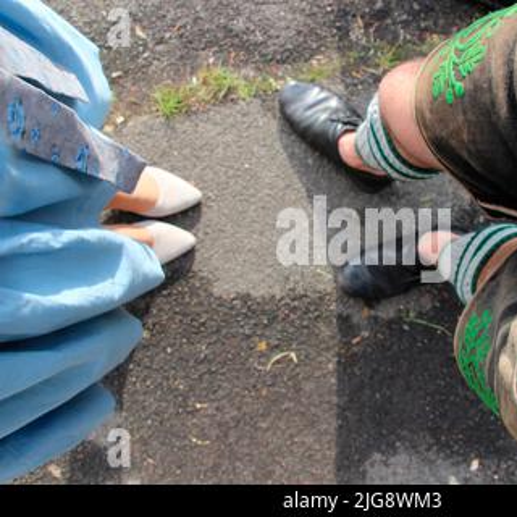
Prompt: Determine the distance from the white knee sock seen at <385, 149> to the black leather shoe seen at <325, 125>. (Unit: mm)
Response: 250 millimeters

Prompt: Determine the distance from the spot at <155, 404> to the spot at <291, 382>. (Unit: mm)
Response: 262 millimeters

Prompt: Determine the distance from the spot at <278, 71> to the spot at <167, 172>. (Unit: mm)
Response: 300 millimeters

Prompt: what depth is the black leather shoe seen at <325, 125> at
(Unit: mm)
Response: 1887 millimeters

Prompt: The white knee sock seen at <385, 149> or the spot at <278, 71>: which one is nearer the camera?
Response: the white knee sock seen at <385, 149>

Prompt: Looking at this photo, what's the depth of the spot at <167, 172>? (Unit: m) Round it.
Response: 1.91 meters

